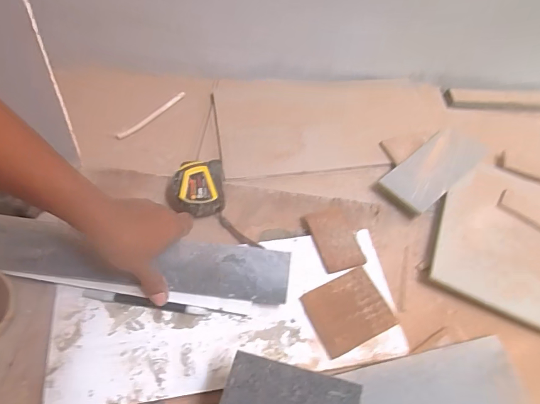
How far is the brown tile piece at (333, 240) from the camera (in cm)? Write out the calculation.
Edges: (321, 210), (346, 269)
Real span across the view: about 8.6 cm
Apparent span = sqrt((346 - 321)^2 + (269 - 210)^2) = 64 px
Focal length: about 400 px
Depth = focal length * real span / apparent span = 400 * 8.6 / 64 = 53.8 cm
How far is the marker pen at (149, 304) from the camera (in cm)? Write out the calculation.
Edges: (82, 293), (210, 312)
Real span across the view: about 15.3 cm
Apparent span = sqrt((210 - 82)^2 + (312 - 293)^2) = 129 px
Depth = focal length * real span / apparent span = 400 * 15.3 / 129 = 47.4 cm
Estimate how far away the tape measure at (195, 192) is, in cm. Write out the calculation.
Edges: (165, 193), (224, 193)
Real span across the view: about 8.1 cm
Apparent span = 224 - 165 = 59 px
Depth = focal length * real span / apparent span = 400 * 8.1 / 59 = 54.9 cm
